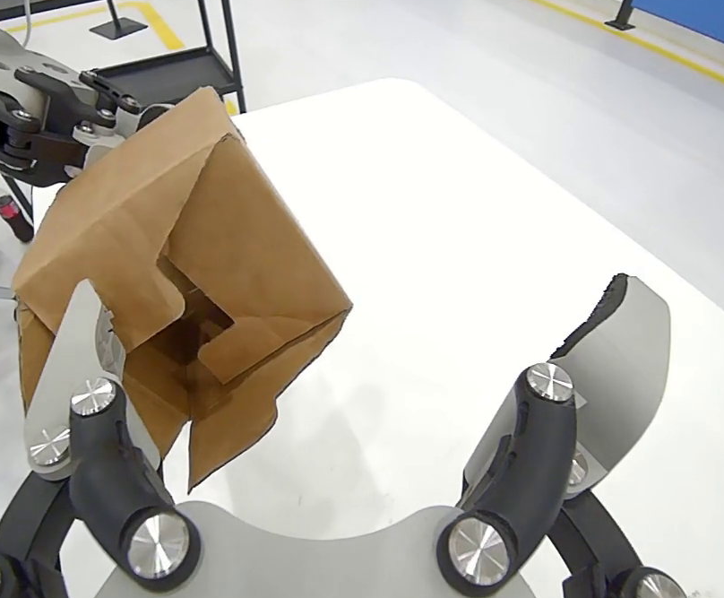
Please report the distance between the lens and the table near <504, 195>.
(1) 26 centimetres
(2) 52 centimetres
2
i need the depth for the spot at pixel <427, 534>
(1) 45 centimetres
(2) 12 centimetres
(3) 6 centimetres
(4) 24 centimetres
3
dist the spot at pixel <70, 45> to the table near <504, 195>?
(1) 179 centimetres
(2) 285 centimetres
(3) 113 centimetres
(4) 71 centimetres
2
